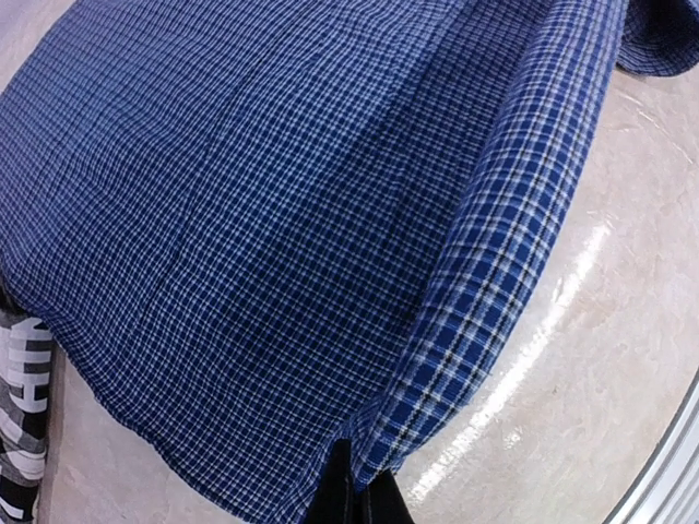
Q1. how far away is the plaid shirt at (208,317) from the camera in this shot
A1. 20.0 cm

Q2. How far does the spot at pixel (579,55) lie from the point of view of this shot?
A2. 9.9 cm

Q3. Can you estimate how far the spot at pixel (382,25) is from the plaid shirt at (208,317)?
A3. 21.3 cm

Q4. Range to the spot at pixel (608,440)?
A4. 19.2 cm

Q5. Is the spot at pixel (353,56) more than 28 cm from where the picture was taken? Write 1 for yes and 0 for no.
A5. 0

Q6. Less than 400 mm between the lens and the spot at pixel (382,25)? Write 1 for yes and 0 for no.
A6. 1

